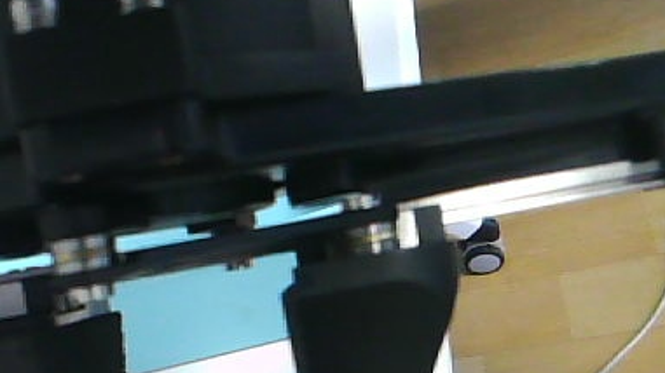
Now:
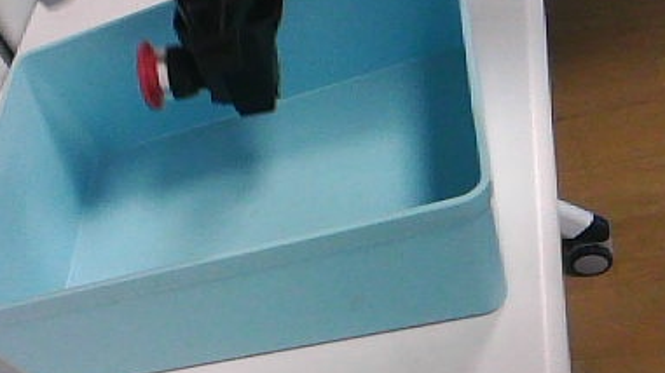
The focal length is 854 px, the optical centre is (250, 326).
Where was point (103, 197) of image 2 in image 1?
out of view
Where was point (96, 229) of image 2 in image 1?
out of view
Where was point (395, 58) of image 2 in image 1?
hidden
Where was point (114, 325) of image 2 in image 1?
hidden
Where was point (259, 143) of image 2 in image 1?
hidden
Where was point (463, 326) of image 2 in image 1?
hidden
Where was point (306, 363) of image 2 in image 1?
out of view
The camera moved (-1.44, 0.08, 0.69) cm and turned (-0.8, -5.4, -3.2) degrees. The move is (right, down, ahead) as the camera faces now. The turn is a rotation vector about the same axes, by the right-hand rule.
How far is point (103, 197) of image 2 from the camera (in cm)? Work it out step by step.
Same point in image 1: out of view, so can't triangulate
Estimated depth ≈ 62.6 cm
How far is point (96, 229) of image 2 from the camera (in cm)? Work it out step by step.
Same point in image 1: out of view, so can't triangulate
Estimated depth ≈ 61.0 cm
